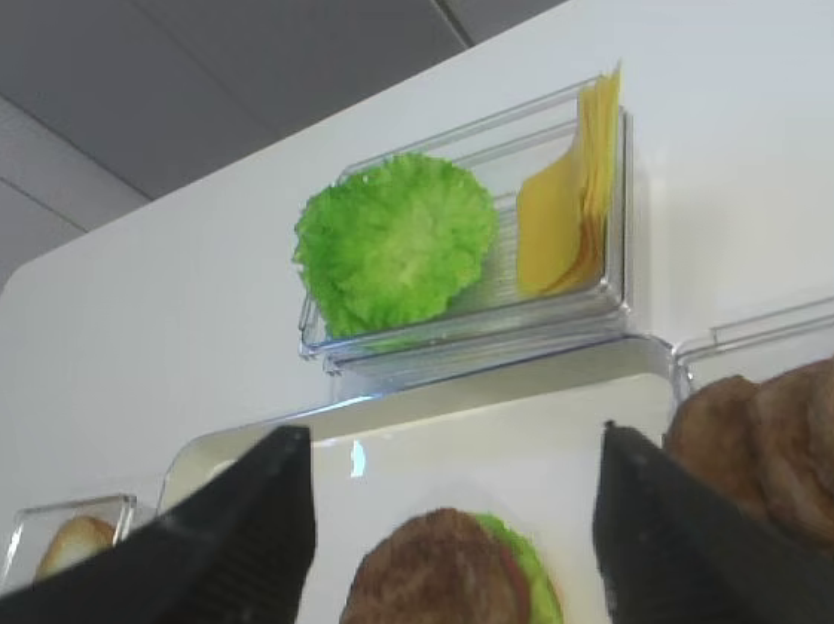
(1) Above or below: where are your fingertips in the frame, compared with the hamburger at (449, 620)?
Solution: Above.
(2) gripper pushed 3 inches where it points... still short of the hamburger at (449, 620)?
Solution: Yes.
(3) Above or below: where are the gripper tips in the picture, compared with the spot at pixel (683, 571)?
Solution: Above.
